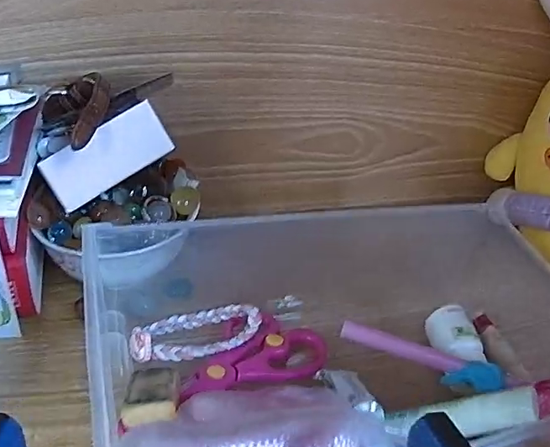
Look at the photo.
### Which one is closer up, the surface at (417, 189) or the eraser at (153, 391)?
That would be the eraser at (153, 391).

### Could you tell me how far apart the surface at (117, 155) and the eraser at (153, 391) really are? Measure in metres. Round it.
Around 0.13 m.

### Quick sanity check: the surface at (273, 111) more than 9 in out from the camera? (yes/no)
yes

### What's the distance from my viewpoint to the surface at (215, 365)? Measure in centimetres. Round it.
25 cm.

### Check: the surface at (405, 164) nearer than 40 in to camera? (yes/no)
yes

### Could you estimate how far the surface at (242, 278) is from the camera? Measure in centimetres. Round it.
The surface at (242, 278) sits about 30 cm away.

